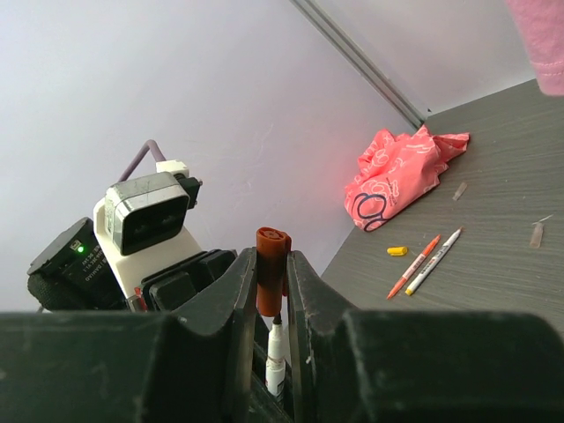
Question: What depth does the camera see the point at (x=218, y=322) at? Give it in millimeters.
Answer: 72 millimeters

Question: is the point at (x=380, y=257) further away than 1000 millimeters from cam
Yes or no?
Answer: no

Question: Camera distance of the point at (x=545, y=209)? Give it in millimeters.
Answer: 441 millimeters

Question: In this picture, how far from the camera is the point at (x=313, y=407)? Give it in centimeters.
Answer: 6.5 centimeters

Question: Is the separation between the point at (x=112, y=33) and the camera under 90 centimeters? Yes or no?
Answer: yes

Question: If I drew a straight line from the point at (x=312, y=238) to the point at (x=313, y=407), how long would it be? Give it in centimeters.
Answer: 80.4 centimeters

